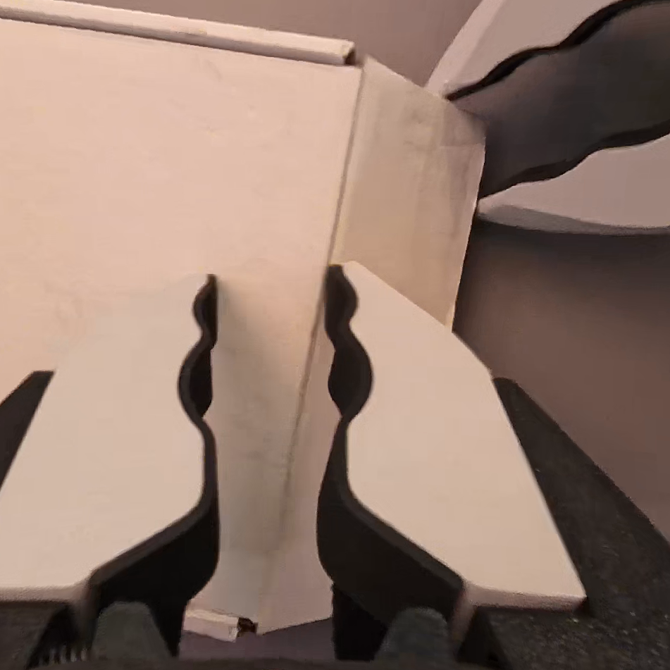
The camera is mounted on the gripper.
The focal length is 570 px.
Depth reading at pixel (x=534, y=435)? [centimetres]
8.7 cm
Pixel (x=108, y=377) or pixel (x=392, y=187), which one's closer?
Pixel (x=108, y=377)
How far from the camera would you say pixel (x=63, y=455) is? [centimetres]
7.5 cm
